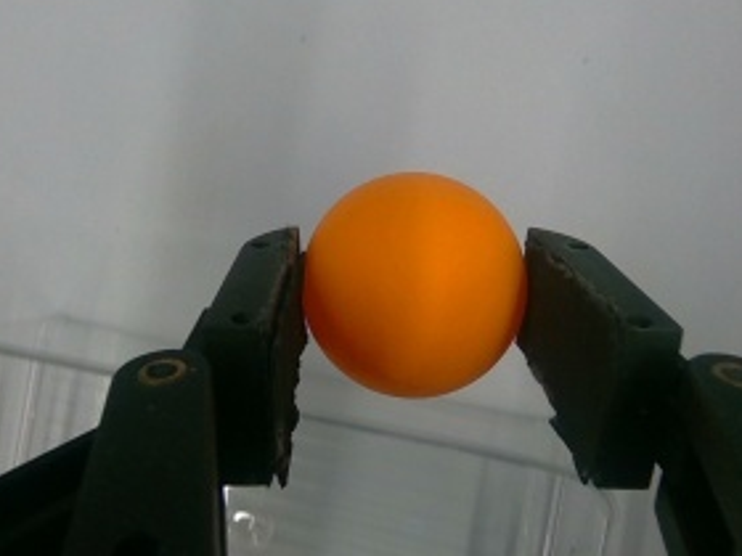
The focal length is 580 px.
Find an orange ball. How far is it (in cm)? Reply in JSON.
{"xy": [414, 274], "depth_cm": 8.0}
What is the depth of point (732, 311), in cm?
23.5
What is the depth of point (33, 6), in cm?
29.7
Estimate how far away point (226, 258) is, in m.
0.274
